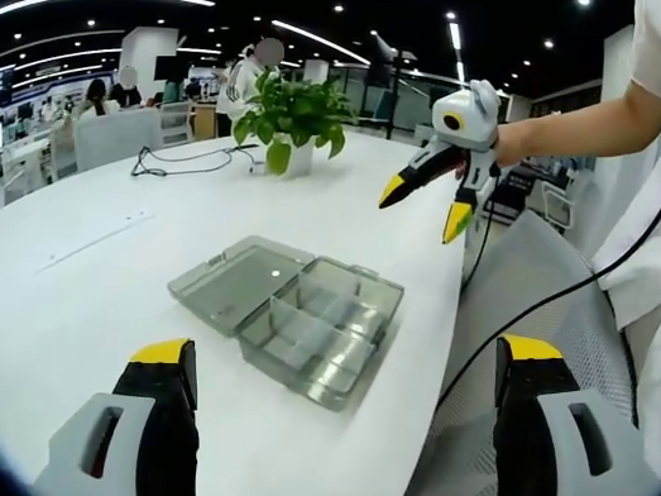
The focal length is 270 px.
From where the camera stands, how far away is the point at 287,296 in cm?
29.5

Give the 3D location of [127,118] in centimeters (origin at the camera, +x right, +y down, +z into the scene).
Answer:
(-88.9, -52.5, 79.1)

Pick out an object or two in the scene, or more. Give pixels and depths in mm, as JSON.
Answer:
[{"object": "potted plant", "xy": [293, 118], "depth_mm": 633}]

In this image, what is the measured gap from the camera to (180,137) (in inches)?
100.46

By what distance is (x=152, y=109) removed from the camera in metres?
0.883

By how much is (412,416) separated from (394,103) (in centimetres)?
219.3

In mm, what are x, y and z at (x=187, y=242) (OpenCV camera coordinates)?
(-240, -5, 402)

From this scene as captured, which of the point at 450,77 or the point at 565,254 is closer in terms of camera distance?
the point at 565,254

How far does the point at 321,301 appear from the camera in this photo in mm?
332

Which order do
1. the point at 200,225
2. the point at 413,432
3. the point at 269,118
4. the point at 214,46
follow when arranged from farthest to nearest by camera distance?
the point at 214,46 > the point at 269,118 > the point at 200,225 > the point at 413,432

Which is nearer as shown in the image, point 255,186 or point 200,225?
point 200,225

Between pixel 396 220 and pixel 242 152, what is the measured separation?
2.316ft

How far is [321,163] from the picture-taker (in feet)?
3.010

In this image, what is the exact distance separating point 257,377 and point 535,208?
278.1cm

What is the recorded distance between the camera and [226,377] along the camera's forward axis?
0.222m

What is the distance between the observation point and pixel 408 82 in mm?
4415

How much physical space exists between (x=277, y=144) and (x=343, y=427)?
25.36 inches

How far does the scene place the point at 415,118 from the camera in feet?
15.166
